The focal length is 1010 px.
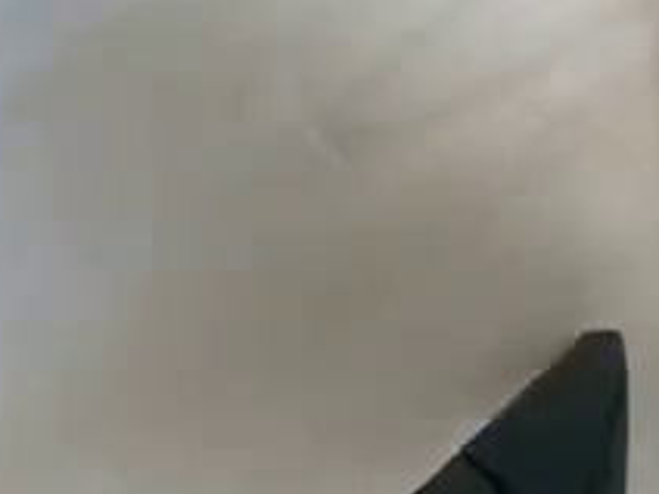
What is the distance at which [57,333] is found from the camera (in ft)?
0.34

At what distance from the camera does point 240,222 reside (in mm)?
104

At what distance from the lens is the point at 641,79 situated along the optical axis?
109 mm

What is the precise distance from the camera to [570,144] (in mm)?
109

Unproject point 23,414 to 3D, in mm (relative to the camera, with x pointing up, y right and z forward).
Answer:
(-15, -27, 103)

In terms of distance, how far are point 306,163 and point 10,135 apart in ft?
0.09

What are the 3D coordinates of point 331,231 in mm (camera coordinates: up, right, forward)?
(2, 1, 106)

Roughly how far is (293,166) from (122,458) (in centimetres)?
3.3

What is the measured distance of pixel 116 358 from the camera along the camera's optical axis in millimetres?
104

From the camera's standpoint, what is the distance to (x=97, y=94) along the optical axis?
0.10 meters

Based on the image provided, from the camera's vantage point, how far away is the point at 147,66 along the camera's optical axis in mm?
100

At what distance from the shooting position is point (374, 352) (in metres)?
0.11

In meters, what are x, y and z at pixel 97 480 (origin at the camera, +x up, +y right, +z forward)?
(-0.022, -0.021, 0.105)

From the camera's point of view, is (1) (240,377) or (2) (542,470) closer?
(2) (542,470)

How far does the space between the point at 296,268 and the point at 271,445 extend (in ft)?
0.06

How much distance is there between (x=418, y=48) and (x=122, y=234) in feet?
0.11

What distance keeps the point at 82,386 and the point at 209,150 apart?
0.03 meters

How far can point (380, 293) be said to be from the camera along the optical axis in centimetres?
10.7

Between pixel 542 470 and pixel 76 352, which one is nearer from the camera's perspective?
pixel 542 470

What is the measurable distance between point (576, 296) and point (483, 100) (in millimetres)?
25
